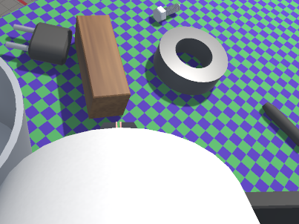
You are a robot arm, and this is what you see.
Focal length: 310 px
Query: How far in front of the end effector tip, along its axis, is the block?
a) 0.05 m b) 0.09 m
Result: b
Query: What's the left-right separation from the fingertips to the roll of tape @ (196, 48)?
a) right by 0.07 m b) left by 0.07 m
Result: a
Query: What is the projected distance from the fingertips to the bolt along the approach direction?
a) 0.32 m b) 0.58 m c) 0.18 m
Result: c
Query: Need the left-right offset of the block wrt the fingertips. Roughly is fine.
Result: left by 0.01 m
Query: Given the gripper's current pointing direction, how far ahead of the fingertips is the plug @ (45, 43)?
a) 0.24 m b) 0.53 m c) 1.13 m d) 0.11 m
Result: d
